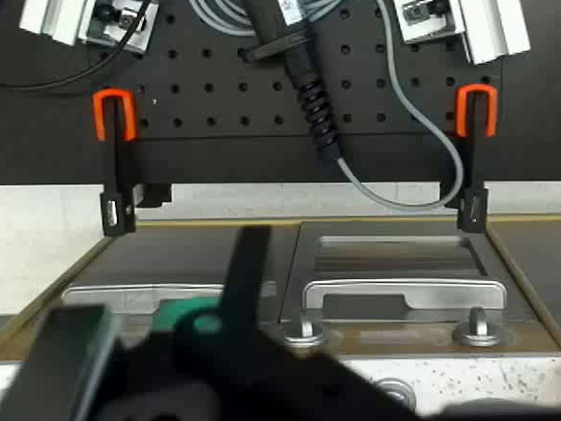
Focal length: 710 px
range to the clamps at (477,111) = 19.2in
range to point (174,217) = 52.2in
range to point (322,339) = 30.8in
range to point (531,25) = 19.6in
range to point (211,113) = 21.0in
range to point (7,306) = 55.8in
